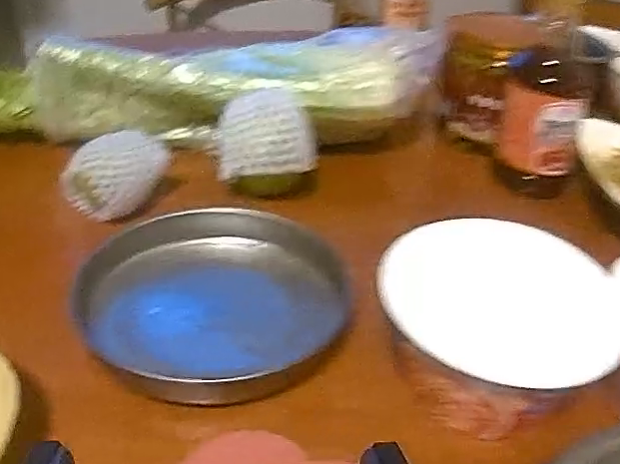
(1) If an object sitting exactly at the photo's centre swapped places with the sauce bottle seen at [546, 95], which way would that object move, right or left?
Solution: right
(2) Would the sauce bottle seen at [546, 95] be cut away before the middle if you cropped the photo bit by bit from its left side?
Solution: no
